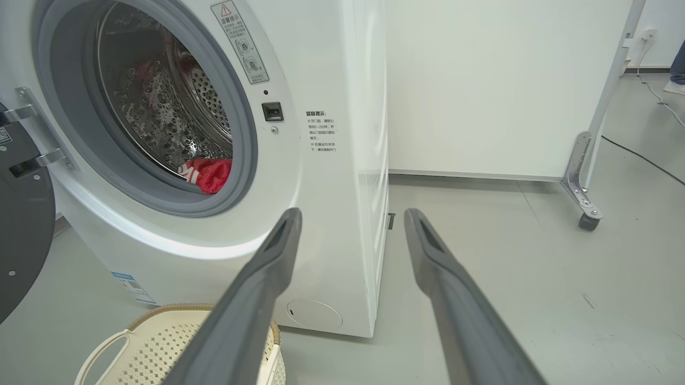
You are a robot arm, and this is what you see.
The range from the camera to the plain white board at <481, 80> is 708mm.
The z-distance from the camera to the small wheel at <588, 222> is 705mm.
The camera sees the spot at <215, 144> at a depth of 716mm.
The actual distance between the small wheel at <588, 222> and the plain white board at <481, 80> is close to 495mm.
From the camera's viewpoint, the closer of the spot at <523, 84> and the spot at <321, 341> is the spot at <321, 341>.
